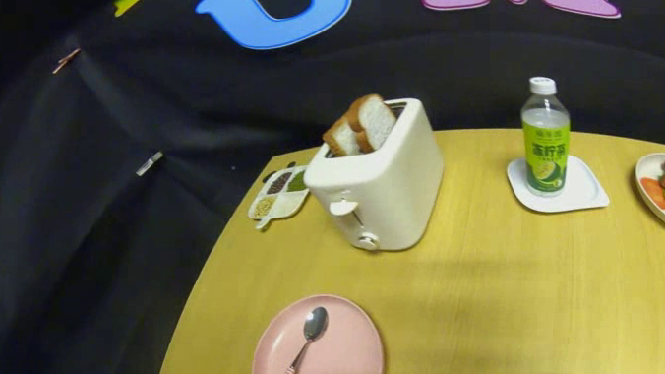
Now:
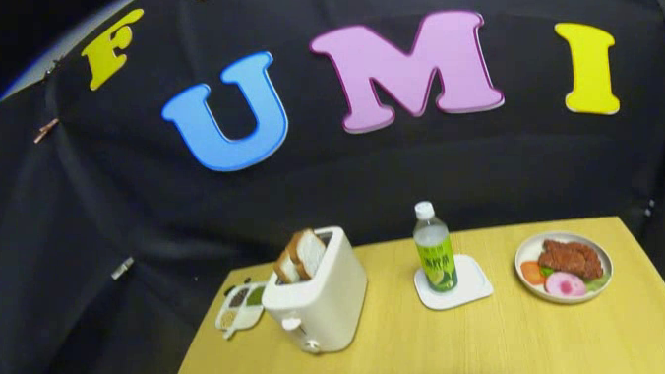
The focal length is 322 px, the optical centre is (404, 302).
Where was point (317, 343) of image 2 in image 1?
[374, 238]
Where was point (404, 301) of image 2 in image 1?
[493, 197]
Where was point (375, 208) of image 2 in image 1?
[457, 93]
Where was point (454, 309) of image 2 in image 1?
[559, 215]
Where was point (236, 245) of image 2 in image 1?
[283, 130]
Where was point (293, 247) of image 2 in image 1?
[354, 112]
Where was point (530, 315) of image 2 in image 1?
[652, 242]
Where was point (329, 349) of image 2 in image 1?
[389, 247]
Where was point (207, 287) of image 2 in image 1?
[244, 178]
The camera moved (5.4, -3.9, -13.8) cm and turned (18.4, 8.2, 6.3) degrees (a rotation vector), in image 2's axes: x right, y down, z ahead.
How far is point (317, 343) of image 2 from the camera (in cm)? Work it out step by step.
Same point in image 1: (374, 238)
Lens distortion: too large to triangulate
Depth by eye ≈ 56.8 cm
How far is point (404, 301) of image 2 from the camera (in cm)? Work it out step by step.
Same point in image 1: (493, 197)
Lens distortion: too large to triangulate
Depth by eye ≈ 65.6 cm
